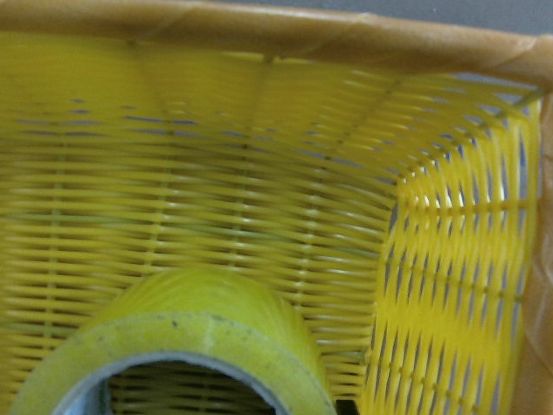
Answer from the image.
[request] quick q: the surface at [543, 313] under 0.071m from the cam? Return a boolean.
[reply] False
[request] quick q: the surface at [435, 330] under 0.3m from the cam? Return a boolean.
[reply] True
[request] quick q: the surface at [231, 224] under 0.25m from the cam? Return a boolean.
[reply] True
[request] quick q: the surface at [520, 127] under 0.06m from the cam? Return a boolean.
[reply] False
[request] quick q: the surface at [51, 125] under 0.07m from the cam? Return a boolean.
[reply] False
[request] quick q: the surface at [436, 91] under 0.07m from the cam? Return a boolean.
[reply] False
